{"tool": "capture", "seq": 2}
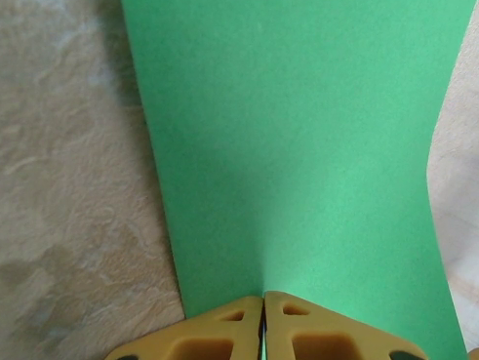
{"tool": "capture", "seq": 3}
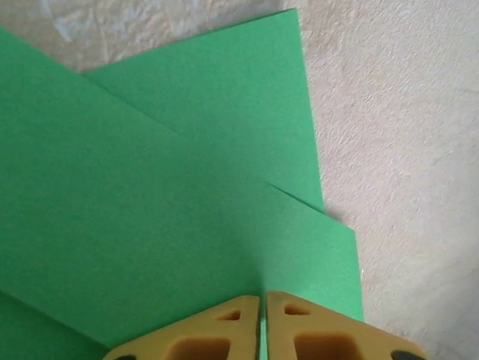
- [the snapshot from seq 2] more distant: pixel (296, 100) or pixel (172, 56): pixel (296, 100)
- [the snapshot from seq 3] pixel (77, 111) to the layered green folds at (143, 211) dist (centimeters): 2
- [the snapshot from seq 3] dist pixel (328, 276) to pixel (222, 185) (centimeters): 5
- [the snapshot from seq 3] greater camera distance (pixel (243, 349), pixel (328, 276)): pixel (328, 276)
